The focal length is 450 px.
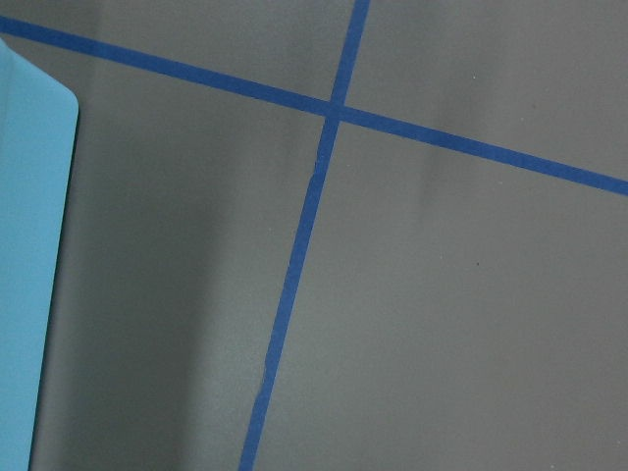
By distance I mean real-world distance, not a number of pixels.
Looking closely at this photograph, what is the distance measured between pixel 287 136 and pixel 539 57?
18.4cm

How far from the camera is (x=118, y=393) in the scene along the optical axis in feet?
1.05

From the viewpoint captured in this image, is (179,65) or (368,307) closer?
(179,65)

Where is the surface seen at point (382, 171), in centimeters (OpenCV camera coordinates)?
(4.7, -4.4, 31.6)

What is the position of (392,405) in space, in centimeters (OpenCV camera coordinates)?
(5.8, 12.8, 33.6)

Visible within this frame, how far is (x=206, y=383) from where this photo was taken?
32.3cm

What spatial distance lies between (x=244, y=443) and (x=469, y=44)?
32.5cm

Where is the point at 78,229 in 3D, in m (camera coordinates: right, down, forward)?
(-0.159, -0.003, 0.305)

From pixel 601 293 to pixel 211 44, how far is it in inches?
13.08

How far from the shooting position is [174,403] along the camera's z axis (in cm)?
32.3

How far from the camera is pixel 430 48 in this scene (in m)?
0.31

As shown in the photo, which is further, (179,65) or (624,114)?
(624,114)

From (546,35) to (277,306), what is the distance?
26.7 centimetres

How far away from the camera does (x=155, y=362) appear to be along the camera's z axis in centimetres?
31.9

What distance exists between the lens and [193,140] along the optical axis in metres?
0.30

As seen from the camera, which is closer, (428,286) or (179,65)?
(179,65)

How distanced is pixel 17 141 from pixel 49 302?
124 mm

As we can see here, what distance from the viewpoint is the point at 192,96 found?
301 millimetres

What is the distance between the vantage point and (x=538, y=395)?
1.127 feet

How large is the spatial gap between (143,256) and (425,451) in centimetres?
25.2

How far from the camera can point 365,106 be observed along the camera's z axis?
311 mm
